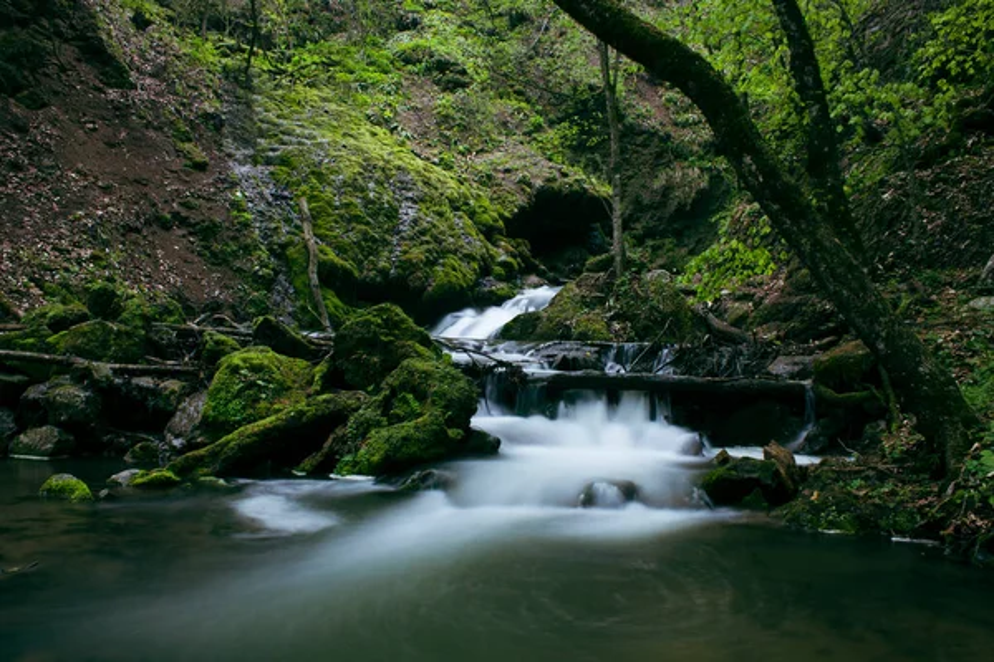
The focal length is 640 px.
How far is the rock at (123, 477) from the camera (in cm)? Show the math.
Opposite edges: (106, 483), (140, 470)
Actual size ≈ 37.6 cm
Size in the image = sqrt((140 - 106)^2 + (483 - 470)^2) = 36 px
Depth = focal length * actual size / size in the image = 640 * 37.6 / 36 = 668.4 cm
